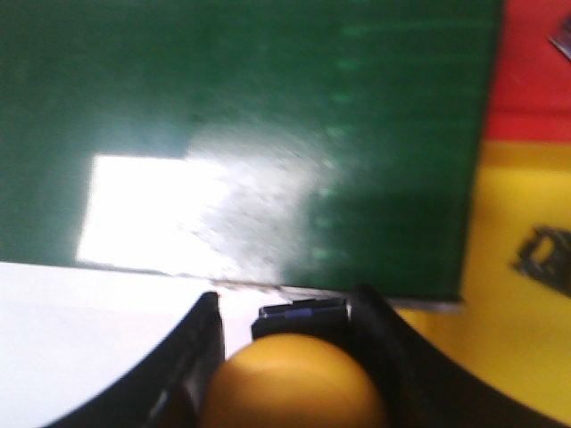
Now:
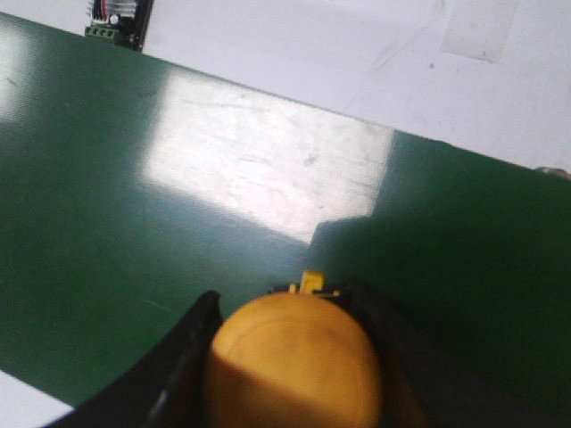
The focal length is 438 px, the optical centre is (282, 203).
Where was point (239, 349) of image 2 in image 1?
moved
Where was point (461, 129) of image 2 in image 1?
out of view
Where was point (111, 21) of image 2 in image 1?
out of view
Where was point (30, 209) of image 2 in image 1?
out of view
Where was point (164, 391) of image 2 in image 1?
on the gripper
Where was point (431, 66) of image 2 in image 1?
out of view
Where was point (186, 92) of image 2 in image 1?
out of view
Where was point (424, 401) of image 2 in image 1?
on the gripper
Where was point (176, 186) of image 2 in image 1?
out of view
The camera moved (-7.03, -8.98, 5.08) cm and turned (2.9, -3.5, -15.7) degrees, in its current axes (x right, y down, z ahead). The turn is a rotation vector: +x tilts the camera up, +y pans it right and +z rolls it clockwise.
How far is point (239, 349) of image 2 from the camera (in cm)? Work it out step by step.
In image 1: it moved, so can't triangulate
Depth by eye ~ 8.6 cm
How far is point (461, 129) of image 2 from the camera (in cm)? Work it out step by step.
In image 1: out of view, so can't triangulate
Depth by eye ~ 22.3 cm
